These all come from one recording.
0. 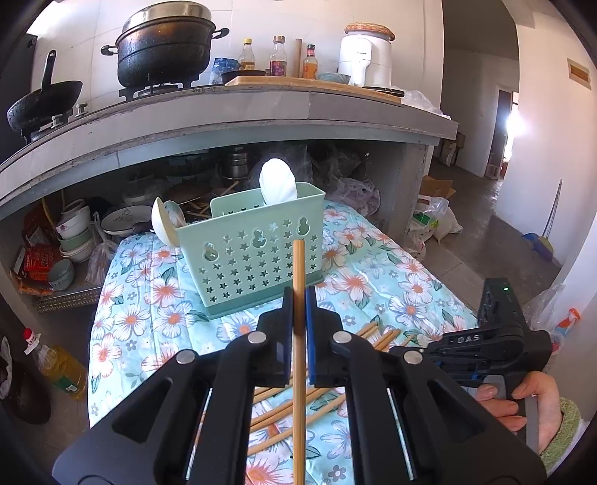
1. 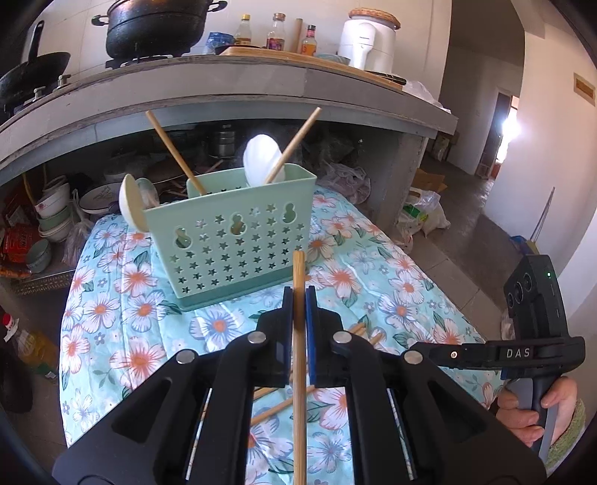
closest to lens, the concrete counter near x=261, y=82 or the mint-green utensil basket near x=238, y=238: the mint-green utensil basket
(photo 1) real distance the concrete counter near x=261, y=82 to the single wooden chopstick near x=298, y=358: 374 millimetres
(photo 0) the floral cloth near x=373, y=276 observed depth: 360 millimetres
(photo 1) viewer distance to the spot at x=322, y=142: 741 millimetres
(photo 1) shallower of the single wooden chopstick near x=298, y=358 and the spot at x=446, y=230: the single wooden chopstick near x=298, y=358
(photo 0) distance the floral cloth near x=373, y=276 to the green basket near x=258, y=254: 196 millimetres
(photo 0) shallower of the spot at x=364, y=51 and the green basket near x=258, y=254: the green basket near x=258, y=254
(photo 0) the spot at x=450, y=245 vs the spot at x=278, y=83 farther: the spot at x=450, y=245
